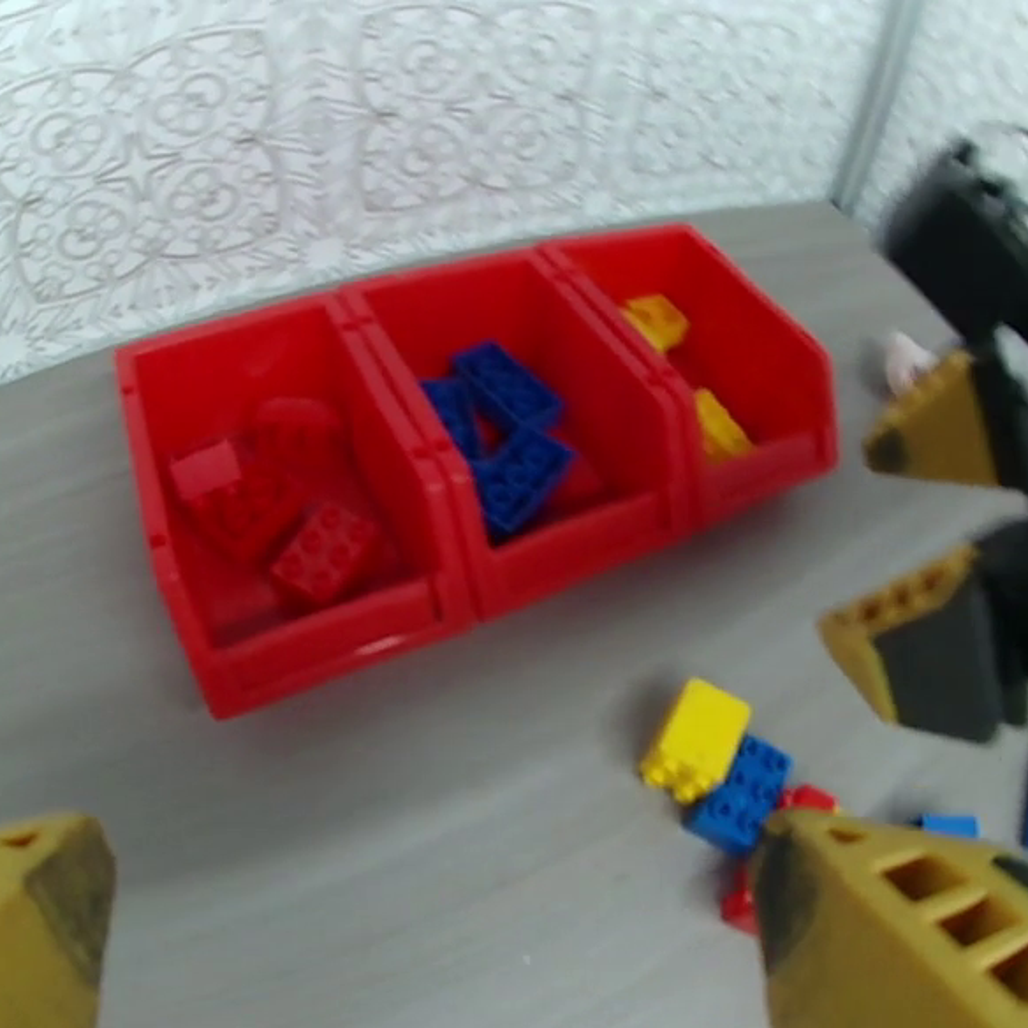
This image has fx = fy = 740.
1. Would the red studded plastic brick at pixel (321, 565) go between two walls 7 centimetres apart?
Yes.
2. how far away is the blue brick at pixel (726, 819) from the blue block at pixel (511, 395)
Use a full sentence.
Going straight from the blue block at pixel (511, 395) to the blue brick at pixel (726, 819) covers 24.9 centimetres.
